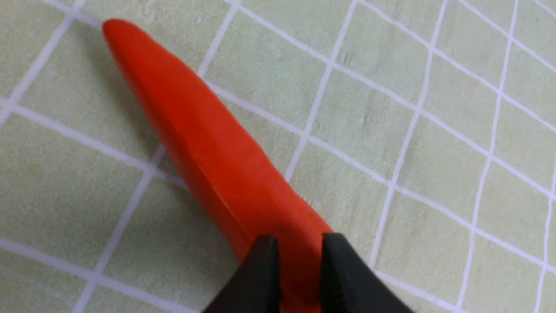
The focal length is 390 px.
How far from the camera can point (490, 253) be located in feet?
0.616

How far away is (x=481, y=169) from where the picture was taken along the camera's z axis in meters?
0.196

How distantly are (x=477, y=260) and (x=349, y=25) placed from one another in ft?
0.408

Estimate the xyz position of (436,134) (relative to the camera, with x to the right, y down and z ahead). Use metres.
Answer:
(0.072, -0.014, 0.189)

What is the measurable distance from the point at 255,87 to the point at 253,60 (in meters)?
0.012

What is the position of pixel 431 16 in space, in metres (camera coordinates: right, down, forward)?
(0.075, -0.076, 0.204)

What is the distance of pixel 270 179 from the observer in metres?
0.125

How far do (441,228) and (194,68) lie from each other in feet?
0.419

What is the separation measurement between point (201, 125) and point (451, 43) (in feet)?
0.482

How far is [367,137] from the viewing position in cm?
17.4

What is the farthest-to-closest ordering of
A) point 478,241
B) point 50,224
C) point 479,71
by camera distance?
point 479,71
point 478,241
point 50,224

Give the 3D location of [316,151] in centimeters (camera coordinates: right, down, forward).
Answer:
(1.3, -0.5, 16.4)

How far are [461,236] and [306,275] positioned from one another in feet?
0.335

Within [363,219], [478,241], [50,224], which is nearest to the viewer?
[50,224]

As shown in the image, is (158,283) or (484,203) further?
(484,203)

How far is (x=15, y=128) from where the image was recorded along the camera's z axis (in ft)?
0.413

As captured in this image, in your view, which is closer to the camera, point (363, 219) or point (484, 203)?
point (363, 219)

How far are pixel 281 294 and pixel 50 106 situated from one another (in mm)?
97

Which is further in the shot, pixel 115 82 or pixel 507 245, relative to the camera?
pixel 507 245

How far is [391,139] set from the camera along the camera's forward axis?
0.587ft

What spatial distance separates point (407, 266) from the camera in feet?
0.555

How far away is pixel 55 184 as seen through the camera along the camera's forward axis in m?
0.127

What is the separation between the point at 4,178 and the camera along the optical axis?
0.122 metres
